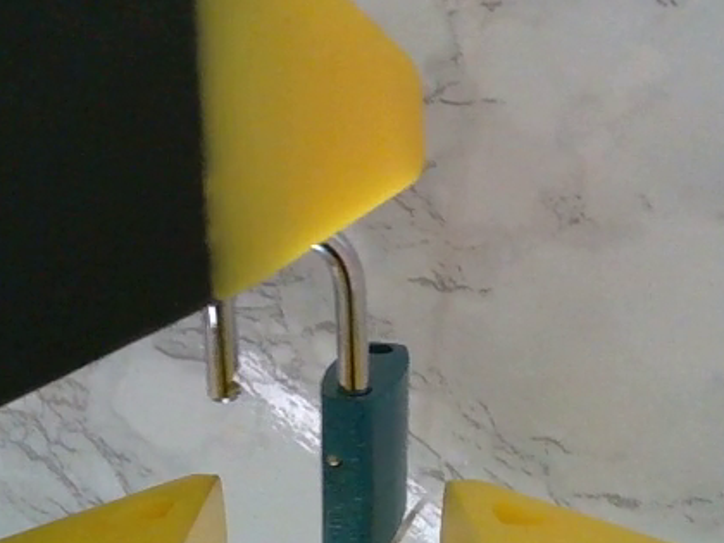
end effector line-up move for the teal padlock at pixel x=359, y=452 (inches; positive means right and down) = (+0.1, -0.6)
